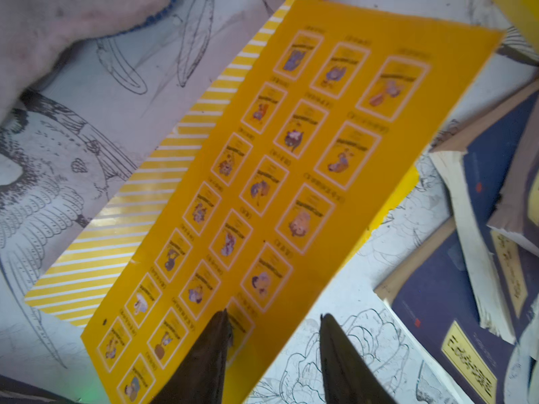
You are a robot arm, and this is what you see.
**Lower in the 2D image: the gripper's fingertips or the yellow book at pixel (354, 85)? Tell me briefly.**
In the 2D image, the gripper's fingertips appear lower than the yellow book at pixel (354, 85).

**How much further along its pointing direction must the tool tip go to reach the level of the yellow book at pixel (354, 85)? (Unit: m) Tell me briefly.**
Something like 0.042 m.

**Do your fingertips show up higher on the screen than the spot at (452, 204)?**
No.

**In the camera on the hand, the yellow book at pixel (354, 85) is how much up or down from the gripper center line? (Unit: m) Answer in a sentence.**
The yellow book at pixel (354, 85) is 0.085 m up.

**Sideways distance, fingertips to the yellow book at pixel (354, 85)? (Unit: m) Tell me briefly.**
Something like 0.033 m to the right.

